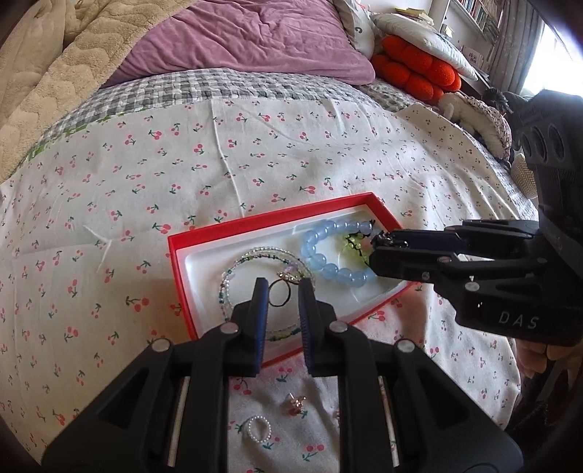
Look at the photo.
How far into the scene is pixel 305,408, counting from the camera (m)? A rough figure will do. It's about 0.12 meters away.
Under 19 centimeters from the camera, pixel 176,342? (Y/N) Y
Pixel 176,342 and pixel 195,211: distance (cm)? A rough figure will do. roughly 12 centimeters
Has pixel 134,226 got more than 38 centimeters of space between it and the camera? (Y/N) N
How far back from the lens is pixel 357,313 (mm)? The camera is 132 millimeters from pixel 357,313.
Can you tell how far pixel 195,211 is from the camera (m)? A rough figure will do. Pixel 195,211 sits about 0.21 meters away.
